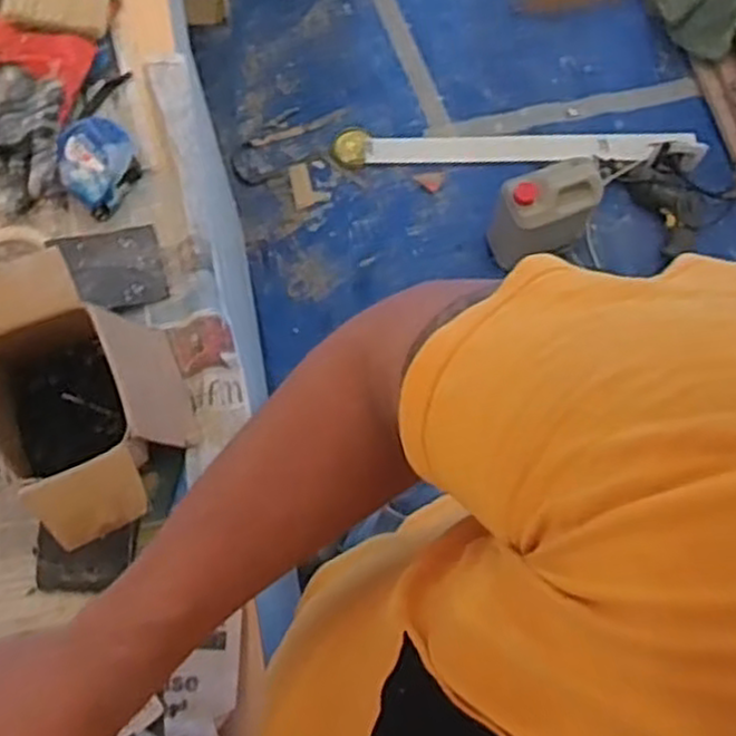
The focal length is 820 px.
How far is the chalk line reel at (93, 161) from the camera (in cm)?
77.4
